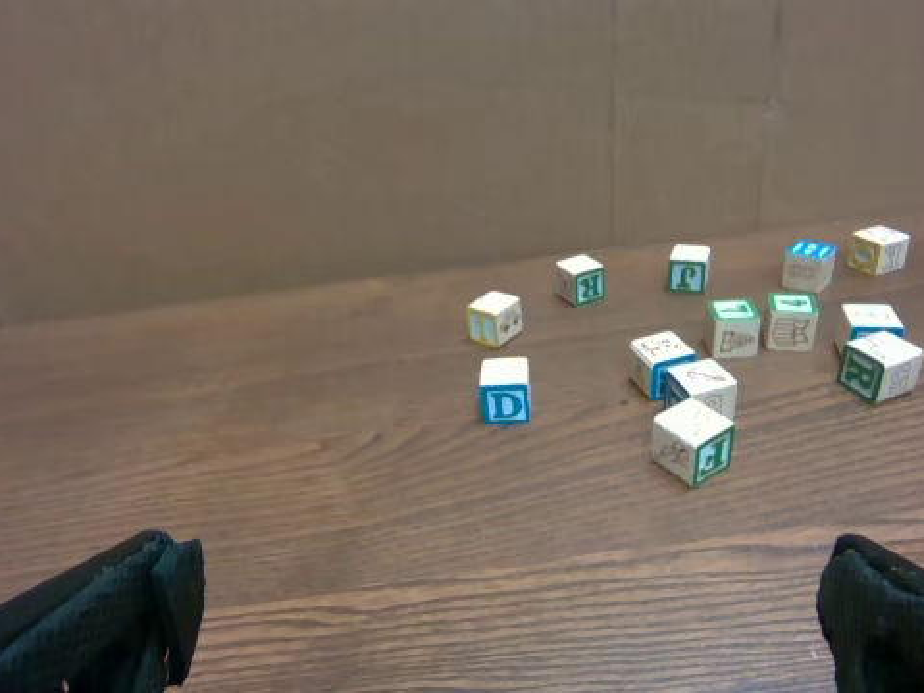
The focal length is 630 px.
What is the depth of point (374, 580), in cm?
29.9
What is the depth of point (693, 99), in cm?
56.5
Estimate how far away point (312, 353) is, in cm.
50.0
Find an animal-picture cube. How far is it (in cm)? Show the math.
Pixel: (880, 362)
Endpoints: (864, 397), (895, 335)
Size in pixels = sqrt((895 - 864)**2 + (397 - 335)**2) = 69 px
Actual size ~ 4.2 cm
Depth = focal length * actual size / size in pixels = 630 * 4.2 / 69 = 38.3 cm
